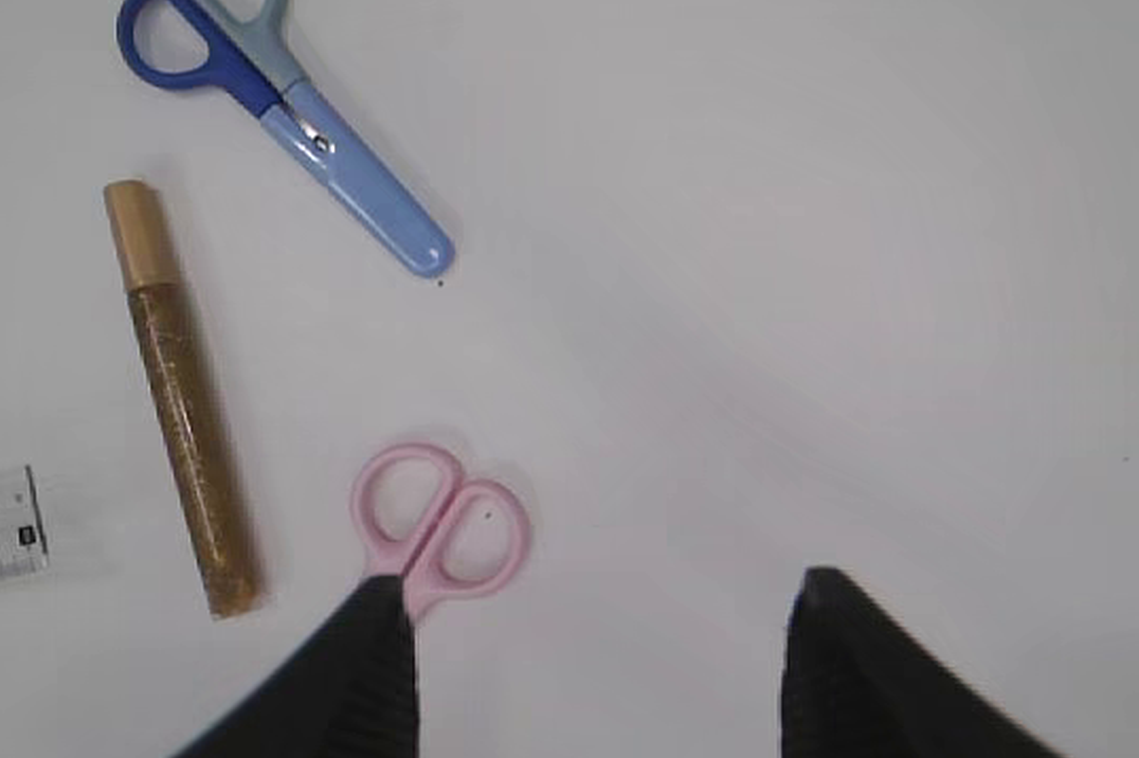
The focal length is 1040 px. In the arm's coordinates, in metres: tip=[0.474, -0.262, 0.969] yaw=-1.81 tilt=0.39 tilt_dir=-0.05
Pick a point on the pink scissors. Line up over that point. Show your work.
Pink scissors: pixel (441, 526)
Going straight down, the gripper lands at: (631, 443)
Offset right in the image ≈ -0.056 m
Offset up in the image ≈ -0.023 m
Image right, in the arm's axes = (cos(yaw), sin(yaw)) = (cos(-1.81), sin(-1.81)) = (-0.237, -0.972)
Image up, in the arm's axes = (-sin(yaw), cos(yaw)) = (0.972, -0.237)
Move = offset right × image right + offset up × image up = -0.056 × (-0.237, -0.972) + (-0.023) × (0.972, -0.237) = (-0.009, 0.060) m
New position = tip + move = (0.474, -0.262) + (-0.009, 0.060) = (0.465, -0.202) m
Length of the move = √((-0.009)² + 0.060²) = 0.061 m
Lined up before the move (within 0.02 m)? 0.061 ≥ 0.02, so no
